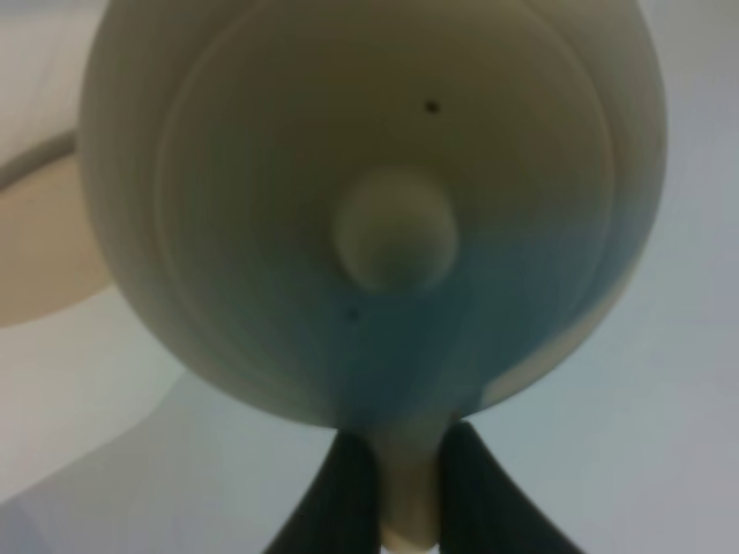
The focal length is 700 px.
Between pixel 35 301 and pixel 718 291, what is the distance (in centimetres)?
32.0

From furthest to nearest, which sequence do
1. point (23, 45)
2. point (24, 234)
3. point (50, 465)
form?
point (50, 465)
point (24, 234)
point (23, 45)

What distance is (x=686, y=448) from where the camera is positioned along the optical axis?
403 millimetres

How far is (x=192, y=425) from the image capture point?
607 millimetres

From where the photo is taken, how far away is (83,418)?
0.50 metres

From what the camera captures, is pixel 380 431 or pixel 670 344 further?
pixel 670 344

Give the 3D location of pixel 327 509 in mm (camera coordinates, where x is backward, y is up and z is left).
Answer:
(-89, -29, 6)

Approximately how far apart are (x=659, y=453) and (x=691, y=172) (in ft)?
0.55

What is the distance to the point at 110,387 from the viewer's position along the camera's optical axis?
0.47 m

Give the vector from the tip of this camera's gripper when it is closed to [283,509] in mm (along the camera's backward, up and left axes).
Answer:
(-469, -163, 76)

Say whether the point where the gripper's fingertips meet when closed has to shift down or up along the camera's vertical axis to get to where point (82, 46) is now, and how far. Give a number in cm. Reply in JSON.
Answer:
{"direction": "up", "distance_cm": 9.2}

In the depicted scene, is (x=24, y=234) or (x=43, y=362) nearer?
(x=24, y=234)

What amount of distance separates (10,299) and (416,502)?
0.22 metres

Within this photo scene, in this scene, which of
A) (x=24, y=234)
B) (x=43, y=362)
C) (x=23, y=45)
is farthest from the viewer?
(x=43, y=362)

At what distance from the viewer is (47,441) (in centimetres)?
48.7

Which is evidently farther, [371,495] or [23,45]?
[23,45]

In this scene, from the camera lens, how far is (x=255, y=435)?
61.2 cm

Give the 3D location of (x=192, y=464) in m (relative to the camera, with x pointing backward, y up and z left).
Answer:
(-0.590, -0.156, 0.150)

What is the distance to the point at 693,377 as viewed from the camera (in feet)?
1.27

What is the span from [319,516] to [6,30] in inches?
5.84

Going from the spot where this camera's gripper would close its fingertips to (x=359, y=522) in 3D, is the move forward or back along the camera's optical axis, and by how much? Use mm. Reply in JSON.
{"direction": "back", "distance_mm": 33}

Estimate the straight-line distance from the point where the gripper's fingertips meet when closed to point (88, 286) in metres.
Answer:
0.23

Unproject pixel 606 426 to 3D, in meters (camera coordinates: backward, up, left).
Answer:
(-0.428, -0.090, -0.142)

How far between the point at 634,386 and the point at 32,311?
12.46 inches

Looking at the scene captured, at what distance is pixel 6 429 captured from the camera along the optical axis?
0.42 m

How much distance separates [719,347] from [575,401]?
94mm

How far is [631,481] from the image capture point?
1.415 feet
